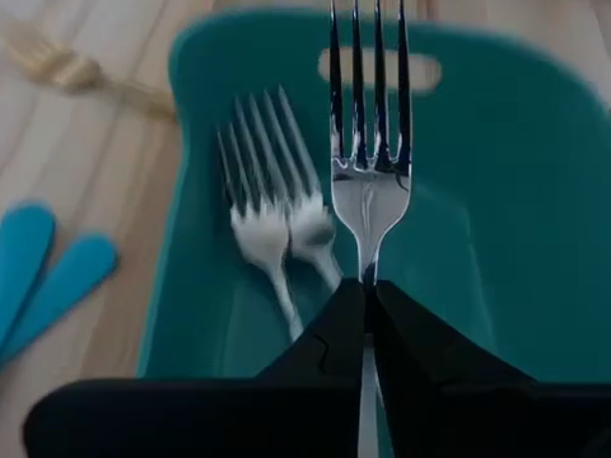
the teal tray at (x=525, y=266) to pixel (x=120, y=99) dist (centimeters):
21.0
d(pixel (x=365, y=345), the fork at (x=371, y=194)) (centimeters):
3.9
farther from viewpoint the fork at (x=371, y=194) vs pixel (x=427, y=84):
pixel (x=427, y=84)
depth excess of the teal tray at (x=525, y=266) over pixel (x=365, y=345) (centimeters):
6.6
